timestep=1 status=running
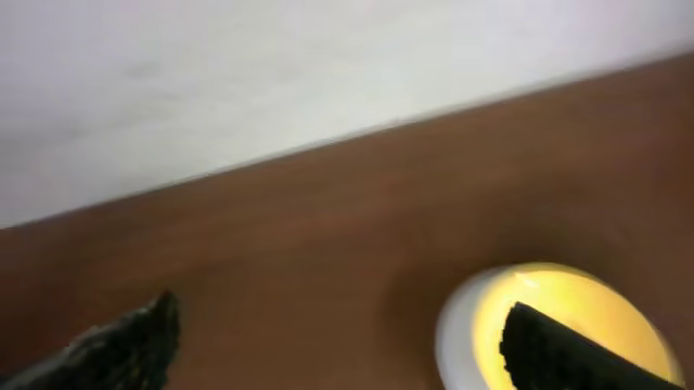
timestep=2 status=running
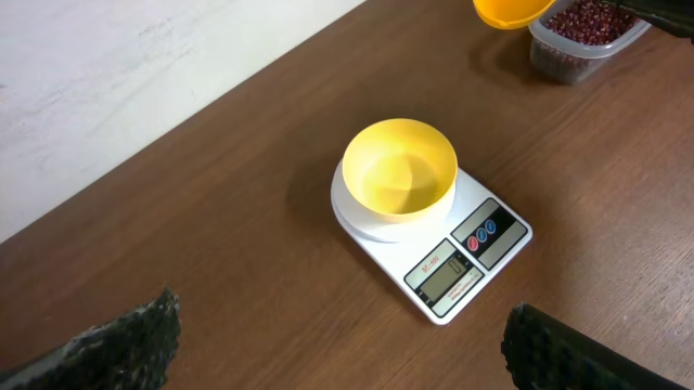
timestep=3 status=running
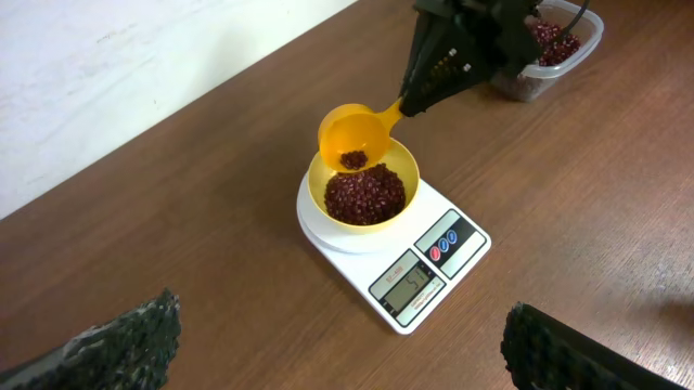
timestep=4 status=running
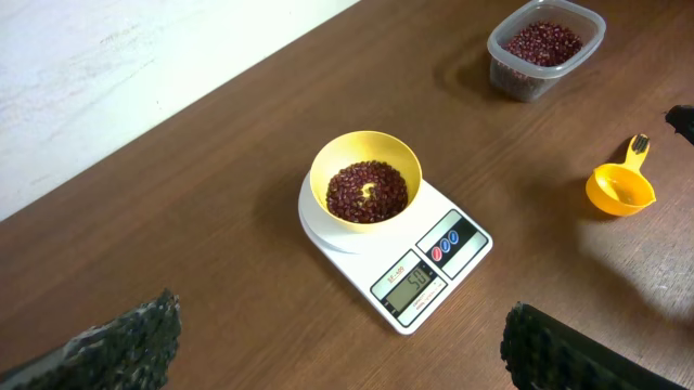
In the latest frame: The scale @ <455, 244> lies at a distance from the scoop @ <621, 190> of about 21.4 cm.
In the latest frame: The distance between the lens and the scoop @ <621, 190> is 41.6 cm.
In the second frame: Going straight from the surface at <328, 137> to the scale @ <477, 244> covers 25.2 cm.
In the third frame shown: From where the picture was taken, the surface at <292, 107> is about 55.3 cm away.
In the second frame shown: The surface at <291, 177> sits 48.3 cm from the camera.
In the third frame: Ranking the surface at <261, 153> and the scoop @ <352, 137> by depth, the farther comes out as the surface at <261, 153>.
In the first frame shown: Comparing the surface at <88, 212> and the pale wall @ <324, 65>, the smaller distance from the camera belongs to the pale wall @ <324, 65>.
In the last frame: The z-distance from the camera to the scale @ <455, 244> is 40.1 cm.
